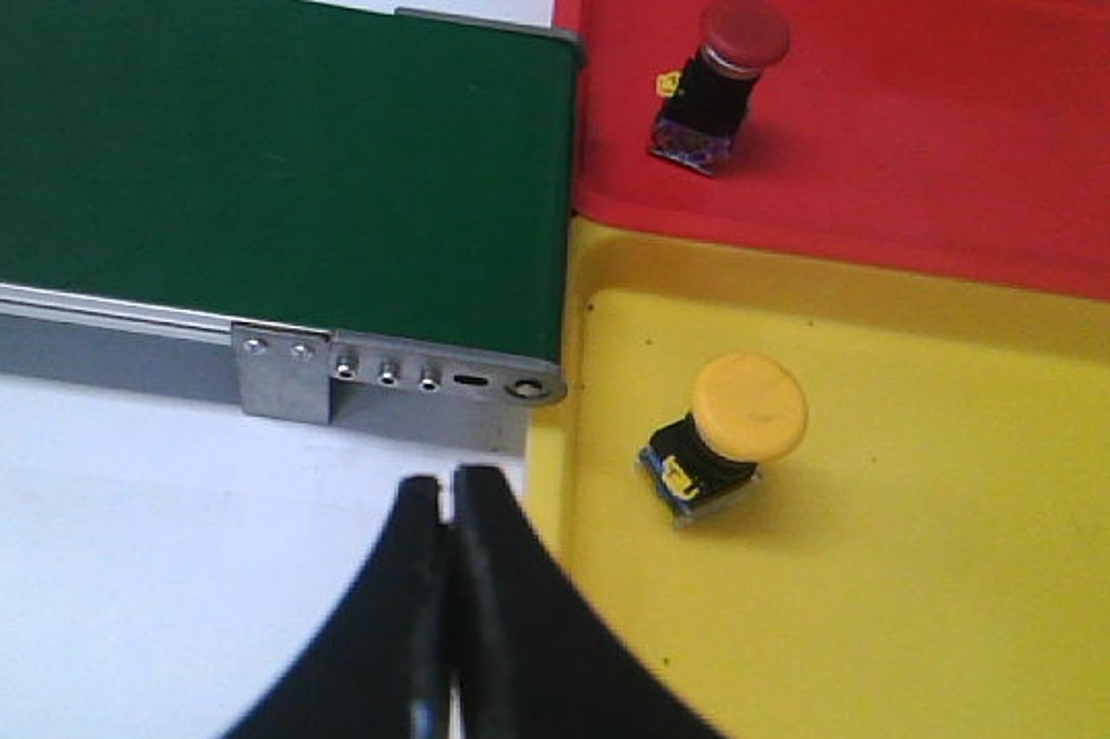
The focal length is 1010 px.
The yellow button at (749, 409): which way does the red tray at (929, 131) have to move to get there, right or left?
Left
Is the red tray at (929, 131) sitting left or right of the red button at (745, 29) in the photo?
Right
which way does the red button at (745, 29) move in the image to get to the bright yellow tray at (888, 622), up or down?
Down
